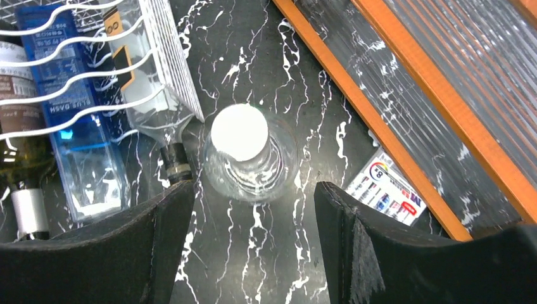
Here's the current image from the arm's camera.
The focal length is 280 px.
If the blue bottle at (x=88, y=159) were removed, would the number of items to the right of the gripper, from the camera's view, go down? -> No.
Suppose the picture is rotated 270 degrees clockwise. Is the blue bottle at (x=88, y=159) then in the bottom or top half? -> Bottom.
